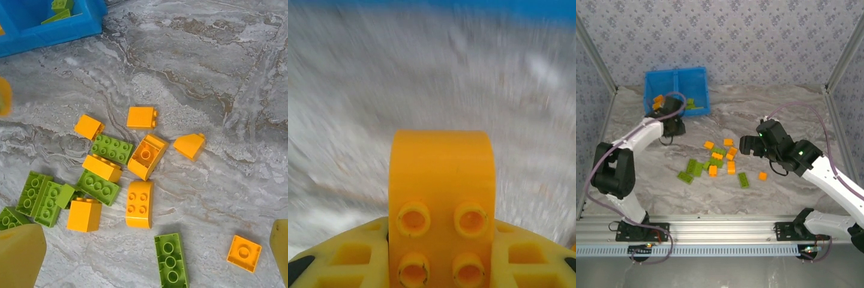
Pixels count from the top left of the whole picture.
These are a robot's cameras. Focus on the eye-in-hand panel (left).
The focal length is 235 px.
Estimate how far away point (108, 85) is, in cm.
39.7
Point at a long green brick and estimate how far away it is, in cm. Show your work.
Location: (171, 267)
Edge pixels: (158, 263), (184, 259)
Apparent size = √((184 - 158)² + (263 - 259)²) = 26 px
True size ≈ 3.3 cm
Depth = focal length × true size / apparent size = 235 × 3.3 / 26 = 29.8 cm
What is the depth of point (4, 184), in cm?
40.1
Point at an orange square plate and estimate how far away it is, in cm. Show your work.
Location: (244, 253)
Edge pixels: (238, 266), (249, 240)
Apparent size = √((249 - 238)² + (266 - 240)²) = 28 px
True size ≈ 3.2 cm
Depth = focal length × true size / apparent size = 235 × 3.2 / 28 = 26.9 cm
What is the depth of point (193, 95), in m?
0.351
